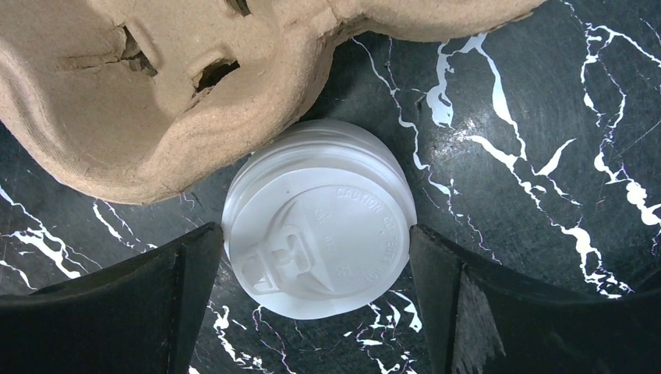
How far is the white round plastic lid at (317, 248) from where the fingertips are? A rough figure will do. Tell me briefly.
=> I'd put it at 1 cm.
